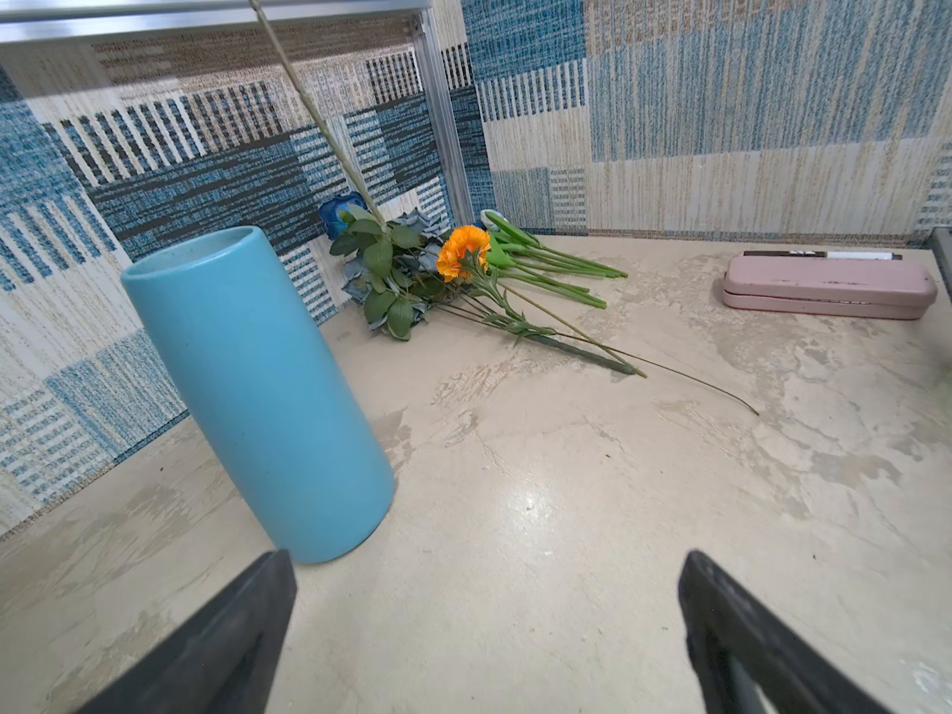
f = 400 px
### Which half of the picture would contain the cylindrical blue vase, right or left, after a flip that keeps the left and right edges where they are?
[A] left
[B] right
A

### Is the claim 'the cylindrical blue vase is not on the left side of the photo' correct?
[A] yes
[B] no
B

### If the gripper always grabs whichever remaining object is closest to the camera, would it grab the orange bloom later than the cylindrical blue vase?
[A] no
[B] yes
B

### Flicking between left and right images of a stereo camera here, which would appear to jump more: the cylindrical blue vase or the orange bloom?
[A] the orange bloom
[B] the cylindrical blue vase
B

